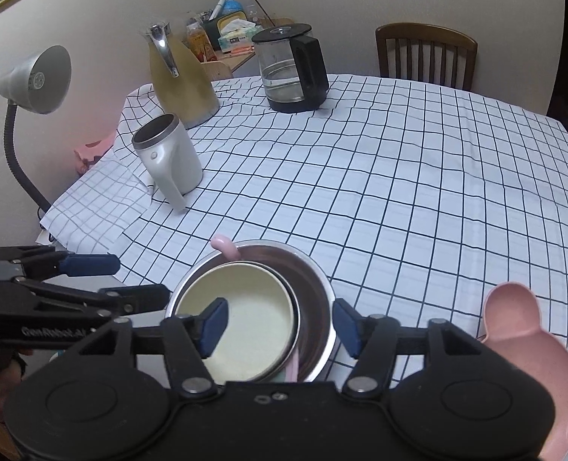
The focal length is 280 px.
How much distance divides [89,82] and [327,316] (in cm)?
96.2

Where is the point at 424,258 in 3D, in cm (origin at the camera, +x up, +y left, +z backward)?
(-3.5, -17.8, -32.4)

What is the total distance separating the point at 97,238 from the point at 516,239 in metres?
0.70

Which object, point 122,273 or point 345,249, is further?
point 122,273

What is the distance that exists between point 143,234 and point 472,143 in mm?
633

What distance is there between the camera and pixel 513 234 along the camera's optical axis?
0.31 meters

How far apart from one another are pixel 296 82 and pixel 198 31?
1.771 feet

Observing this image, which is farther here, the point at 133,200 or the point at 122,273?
the point at 133,200

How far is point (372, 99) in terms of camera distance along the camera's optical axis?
56.1 centimetres

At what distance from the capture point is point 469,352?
0.07 meters

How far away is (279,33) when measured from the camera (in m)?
0.47

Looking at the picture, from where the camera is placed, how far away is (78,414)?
0.117 feet

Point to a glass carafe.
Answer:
(290, 68)

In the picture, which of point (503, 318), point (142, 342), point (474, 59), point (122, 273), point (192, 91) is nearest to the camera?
point (142, 342)

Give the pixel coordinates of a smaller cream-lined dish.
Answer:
[249,295]

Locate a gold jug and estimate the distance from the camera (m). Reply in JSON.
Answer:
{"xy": [181, 80], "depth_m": 0.562}

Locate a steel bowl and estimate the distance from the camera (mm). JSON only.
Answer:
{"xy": [317, 283], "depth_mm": 284}

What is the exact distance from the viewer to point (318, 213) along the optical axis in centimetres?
40.4

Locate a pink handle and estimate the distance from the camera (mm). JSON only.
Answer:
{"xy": [226, 246], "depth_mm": 292}

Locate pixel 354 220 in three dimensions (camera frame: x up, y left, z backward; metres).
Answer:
(0.014, -0.098, -0.382)

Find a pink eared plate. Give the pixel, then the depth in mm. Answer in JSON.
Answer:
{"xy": [513, 321], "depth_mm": 205}

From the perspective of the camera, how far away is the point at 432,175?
0.40 m

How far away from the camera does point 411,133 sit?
47.1 cm
